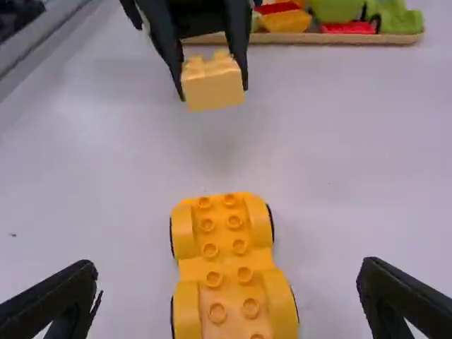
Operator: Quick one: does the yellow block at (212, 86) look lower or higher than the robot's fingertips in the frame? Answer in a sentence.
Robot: The yellow block at (212, 86) is higher in the frame.
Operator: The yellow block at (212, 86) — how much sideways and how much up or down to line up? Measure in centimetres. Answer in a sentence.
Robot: Aiming the tool tip at the yellow block at (212, 86) without moving forward requires 0.8 cm to the left and 5.0 cm up.
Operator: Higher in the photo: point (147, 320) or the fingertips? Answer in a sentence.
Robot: In the photo, the fingertips appear higher than point (147, 320).
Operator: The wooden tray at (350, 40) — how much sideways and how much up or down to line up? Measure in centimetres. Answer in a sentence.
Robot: Aiming the tool tip at the wooden tray without moving forward requires 16.1 cm to the right and 7.2 cm up.
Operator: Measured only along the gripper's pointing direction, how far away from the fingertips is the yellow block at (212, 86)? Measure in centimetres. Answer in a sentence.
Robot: In the gripper's forward direction, the gap from the tips to the yellow block at (212, 86) measures 8.2 cm.
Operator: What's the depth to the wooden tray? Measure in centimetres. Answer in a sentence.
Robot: In this image, the depth of the wooden tray is roughly 36.2 cm.
